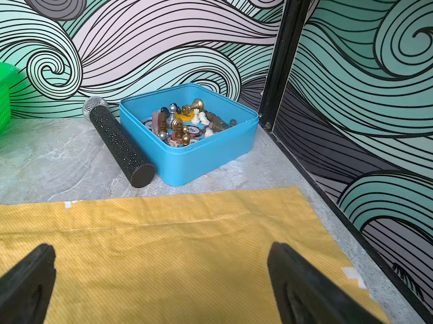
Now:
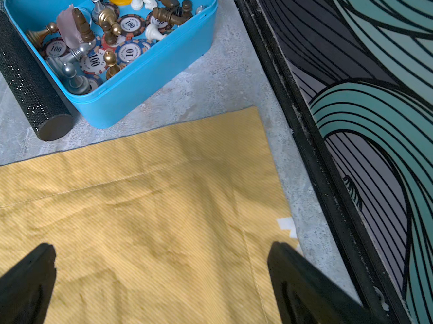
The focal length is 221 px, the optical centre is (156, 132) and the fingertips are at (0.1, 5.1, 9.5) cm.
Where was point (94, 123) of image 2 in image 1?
[169, 180]
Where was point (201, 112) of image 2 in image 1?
[253, 186]
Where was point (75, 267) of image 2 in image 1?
[154, 289]
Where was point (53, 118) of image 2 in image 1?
[145, 165]
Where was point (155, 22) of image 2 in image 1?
[210, 130]
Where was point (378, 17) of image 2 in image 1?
[367, 131]
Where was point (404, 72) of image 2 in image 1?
[400, 161]
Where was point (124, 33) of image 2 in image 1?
[189, 133]
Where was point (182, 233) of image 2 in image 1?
[255, 271]
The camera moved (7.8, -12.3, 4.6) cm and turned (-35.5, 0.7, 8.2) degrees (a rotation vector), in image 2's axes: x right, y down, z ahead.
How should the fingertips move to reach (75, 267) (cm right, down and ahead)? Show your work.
Match in image 1: (154, 289)
Lens distortion: small
With the camera's turn undone = (154, 289) rotated by (35.5, -0.7, -8.2) degrees = (161, 131)
Disparity in y = 131 − 267 = -136 px
Pixels from centre = 131 − 132 = -1 px
Depth = (focal length × move down − pixels from centre × move ahead) ÷ disparity = (221 × (-12.3) − (-1) × 4.6) ÷ (-136) = (-2718.3 − (-4.6)) ÷ (-136) = -2713.7 ÷ (-136) = 20.0 cm
Right of the camera ≈ -7.4 cm
Down from the camera ≈ 11.6 cm
From the fingertips = (right, down, depth) − fingertips = (-7.4, 11.6, 20.0) − (0.1, 5.1, 9.5) = (-7.5, 6.5, 10.5) cm
Is that point where the fingertips would close? no
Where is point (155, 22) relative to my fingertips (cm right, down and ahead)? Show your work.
Match in image 1: (210, 130)
Lens distortion: small, but non-square pixels can throw off triangulation
Depth by eye ≈ 28.9 cm
Right of the camera ≈ -0.1 cm
Down from the camera ≈ -13.4 cm
From the fingertips = (right, down, depth) − fingertips = (-0.1, -13.4, 28.9) − (0.1, 5.1, 9.5) = (-0.2, -18.5, 19.4) cm
Is that point where the fingertips would close? no
